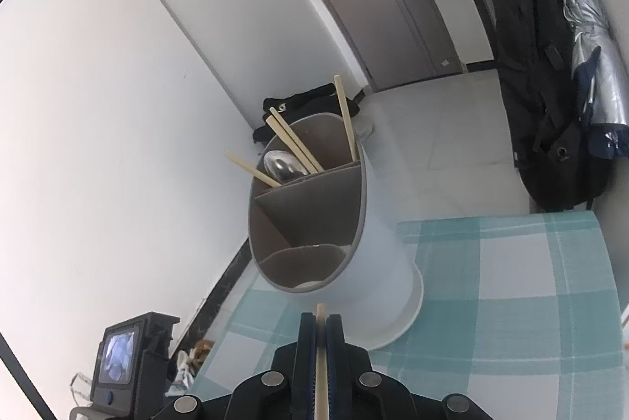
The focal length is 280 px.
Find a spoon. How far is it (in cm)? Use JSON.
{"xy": [282, 164], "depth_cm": 23.2}
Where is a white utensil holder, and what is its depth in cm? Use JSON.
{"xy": [374, 251], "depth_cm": 18.0}
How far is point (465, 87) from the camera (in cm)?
154.0
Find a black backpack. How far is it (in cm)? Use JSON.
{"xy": [539, 114], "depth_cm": 26.4}
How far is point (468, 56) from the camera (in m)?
1.63
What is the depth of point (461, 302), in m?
0.23
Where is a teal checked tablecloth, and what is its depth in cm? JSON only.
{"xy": [520, 320], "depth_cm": 18.5}
